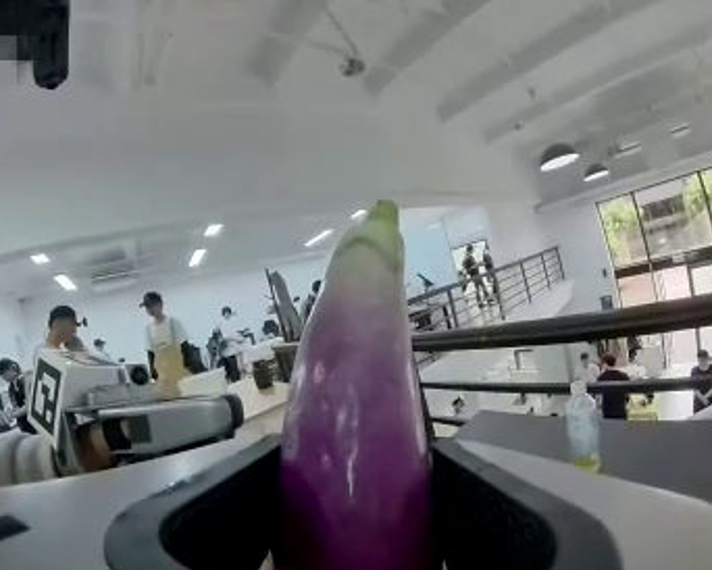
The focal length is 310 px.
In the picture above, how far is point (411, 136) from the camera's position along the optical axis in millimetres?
4246

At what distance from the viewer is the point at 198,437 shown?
18.0cm

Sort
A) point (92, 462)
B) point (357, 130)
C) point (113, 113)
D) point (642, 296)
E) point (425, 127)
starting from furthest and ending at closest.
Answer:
point (642, 296) > point (425, 127) > point (357, 130) > point (113, 113) > point (92, 462)

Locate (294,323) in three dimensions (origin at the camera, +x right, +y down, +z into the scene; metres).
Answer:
(-0.609, 0.381, 3.068)

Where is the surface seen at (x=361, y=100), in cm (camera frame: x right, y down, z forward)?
(6.6, -239.2, 376.2)

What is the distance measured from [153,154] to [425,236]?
474.6cm

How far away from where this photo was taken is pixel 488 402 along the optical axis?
4.17 metres

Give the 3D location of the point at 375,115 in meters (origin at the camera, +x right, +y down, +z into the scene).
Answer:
(0.261, -2.261, 3.906)

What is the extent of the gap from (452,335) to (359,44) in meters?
3.28

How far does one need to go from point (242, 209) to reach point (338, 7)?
2067 millimetres

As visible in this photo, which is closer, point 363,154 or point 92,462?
point 92,462

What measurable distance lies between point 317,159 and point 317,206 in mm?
570

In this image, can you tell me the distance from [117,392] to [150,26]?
8.746 ft

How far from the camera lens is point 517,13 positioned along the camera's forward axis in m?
2.64

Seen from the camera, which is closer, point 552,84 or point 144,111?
point 144,111

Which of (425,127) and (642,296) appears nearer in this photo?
(425,127)

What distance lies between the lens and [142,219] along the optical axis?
229.5 centimetres

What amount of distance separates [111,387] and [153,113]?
3160mm

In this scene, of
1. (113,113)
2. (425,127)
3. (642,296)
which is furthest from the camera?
(642,296)

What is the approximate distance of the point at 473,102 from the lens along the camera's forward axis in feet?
13.63

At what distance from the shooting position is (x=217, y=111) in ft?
9.03

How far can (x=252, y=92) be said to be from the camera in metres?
2.86

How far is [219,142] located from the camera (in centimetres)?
273.4
